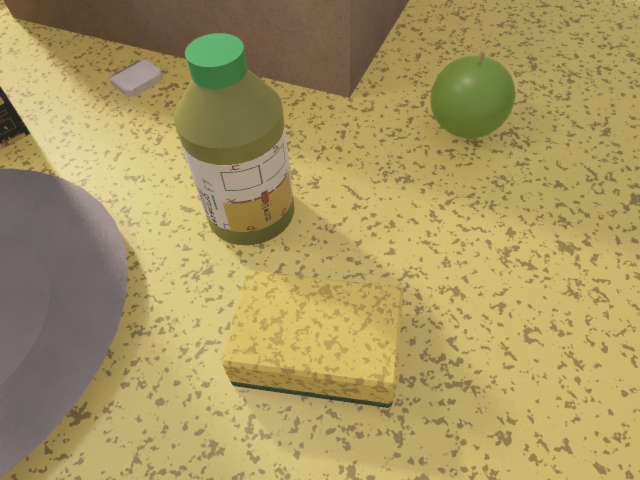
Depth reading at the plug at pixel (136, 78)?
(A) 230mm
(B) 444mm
B
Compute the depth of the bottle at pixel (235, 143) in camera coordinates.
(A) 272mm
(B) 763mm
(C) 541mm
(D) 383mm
A
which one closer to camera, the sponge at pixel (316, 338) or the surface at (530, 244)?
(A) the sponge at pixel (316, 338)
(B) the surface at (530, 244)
A
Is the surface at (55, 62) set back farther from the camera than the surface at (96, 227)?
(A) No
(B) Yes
B
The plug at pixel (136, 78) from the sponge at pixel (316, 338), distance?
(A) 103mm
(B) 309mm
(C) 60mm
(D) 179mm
B
